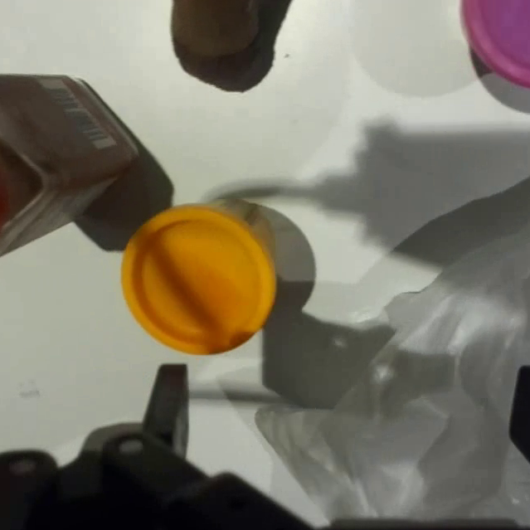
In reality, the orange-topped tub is 51 millimeters wide.
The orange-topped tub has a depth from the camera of 197 millimeters.
